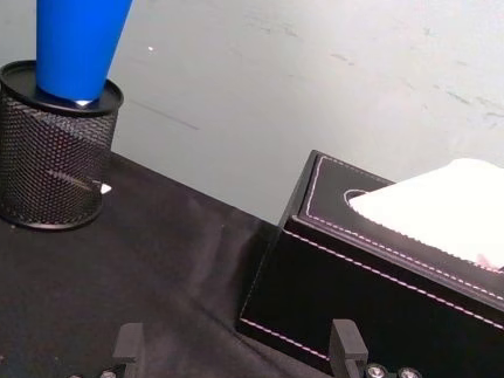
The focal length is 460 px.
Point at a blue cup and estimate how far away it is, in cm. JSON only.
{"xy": [83, 0], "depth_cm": 26.6}
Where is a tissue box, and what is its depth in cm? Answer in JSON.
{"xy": [489, 336], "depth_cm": 24.9}
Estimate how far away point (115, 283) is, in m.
0.305
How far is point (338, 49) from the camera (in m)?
0.600
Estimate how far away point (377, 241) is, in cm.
26.7
